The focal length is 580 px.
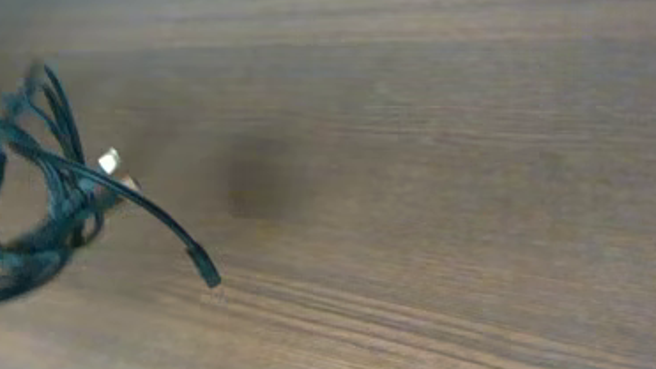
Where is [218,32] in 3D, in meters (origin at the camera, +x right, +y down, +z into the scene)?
(-0.118, -0.162, 0.606)

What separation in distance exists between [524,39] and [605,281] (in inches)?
8.37

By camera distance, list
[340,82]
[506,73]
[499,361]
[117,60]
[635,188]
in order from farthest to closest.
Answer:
[117,60] → [340,82] → [506,73] → [635,188] → [499,361]

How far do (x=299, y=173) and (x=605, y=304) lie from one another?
243 mm

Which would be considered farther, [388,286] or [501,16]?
[501,16]

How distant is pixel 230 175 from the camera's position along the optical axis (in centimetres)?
51.4

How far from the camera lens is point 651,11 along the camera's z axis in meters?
0.486

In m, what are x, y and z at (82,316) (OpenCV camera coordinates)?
(-0.218, 0.118, 0.483)

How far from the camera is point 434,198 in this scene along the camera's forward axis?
1.495 ft

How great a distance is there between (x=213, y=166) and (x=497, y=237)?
252mm

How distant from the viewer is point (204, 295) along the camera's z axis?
0.464 m

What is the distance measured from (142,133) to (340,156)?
213 millimetres

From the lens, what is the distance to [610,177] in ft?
1.413

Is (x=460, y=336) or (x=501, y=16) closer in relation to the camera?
(x=460, y=336)

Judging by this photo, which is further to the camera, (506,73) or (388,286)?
(506,73)

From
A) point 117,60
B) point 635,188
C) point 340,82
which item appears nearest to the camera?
point 635,188

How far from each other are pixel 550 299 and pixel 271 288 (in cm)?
19.9

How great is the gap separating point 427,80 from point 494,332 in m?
0.220

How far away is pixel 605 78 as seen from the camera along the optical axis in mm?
468

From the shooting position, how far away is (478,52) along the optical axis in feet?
1.673

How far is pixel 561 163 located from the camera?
0.445 metres

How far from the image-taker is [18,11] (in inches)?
28.76

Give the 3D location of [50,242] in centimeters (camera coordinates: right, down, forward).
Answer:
(-17.8, 3.7, 34.7)
